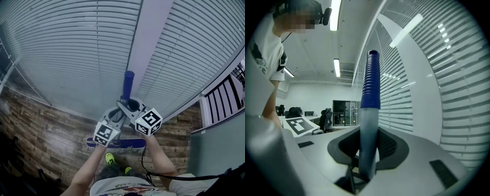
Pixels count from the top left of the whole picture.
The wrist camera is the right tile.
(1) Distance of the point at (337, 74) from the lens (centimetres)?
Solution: 253.0
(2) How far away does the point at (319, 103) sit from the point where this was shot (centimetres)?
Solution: 296.5
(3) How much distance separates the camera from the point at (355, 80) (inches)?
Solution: 82.7
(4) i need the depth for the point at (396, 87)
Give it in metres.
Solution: 0.245
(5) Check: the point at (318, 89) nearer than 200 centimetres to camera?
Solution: no
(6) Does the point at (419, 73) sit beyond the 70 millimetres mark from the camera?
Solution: yes
